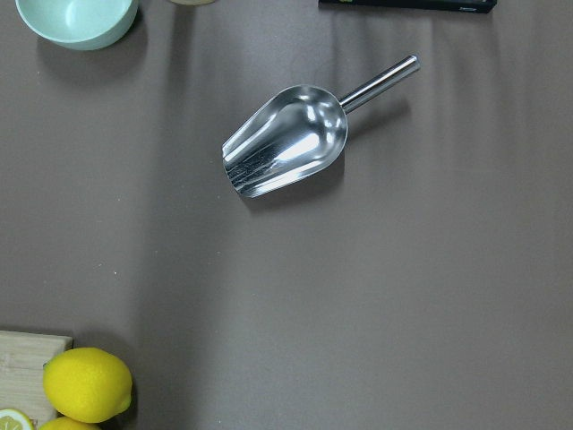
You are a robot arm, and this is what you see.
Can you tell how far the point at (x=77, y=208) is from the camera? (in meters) approximately 0.476m
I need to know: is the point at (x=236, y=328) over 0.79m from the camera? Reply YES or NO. NO
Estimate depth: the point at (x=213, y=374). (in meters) approximately 0.450m
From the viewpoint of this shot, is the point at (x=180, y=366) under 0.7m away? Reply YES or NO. YES
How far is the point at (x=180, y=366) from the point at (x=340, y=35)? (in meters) approximately 0.426m
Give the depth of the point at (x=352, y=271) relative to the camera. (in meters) approximately 0.462m
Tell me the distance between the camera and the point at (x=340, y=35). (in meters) approximately 0.501m
